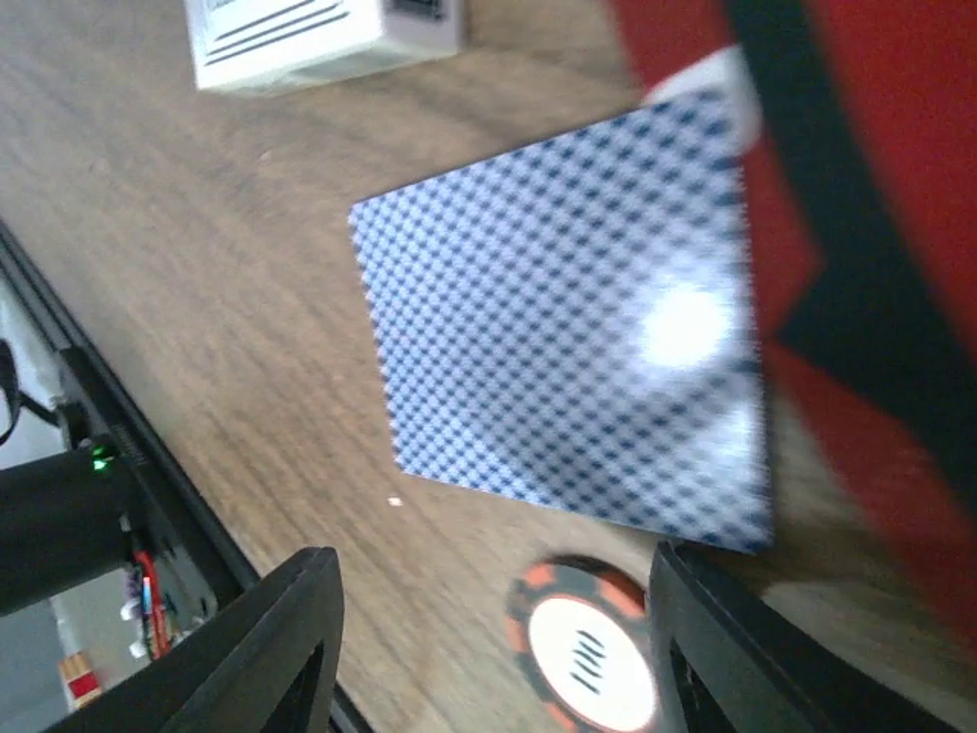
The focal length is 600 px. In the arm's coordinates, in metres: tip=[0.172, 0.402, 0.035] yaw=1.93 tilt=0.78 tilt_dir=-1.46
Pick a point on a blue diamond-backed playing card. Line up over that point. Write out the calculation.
Blue diamond-backed playing card: at (557, 283)
Where the gripper would land: (573, 532)
Gap right in the image ≈ -0.002 m
Gap up in the image ≈ 0.046 m
Image right, in the arm's axes = (cos(yaw), sin(yaw)) = (cos(1.93), sin(1.93)) = (-0.352, 0.936)
Image up, in the arm's axes = (-sin(yaw), cos(yaw)) = (-0.936, -0.352)
Move = gap right × image right + gap up × image up = -0.002 × (-0.352, 0.936) + 0.046 × (-0.936, -0.352) = (-0.042, -0.018) m
Goal = tip + move = (0.172, 0.402) + (-0.042, -0.018) = (0.130, 0.384) m
Distance to move = √((-0.042)² + (-0.018)²) = 0.046 m
Lined up to begin with (within 0.02 m)? 0.046 ≥ 0.02, so no
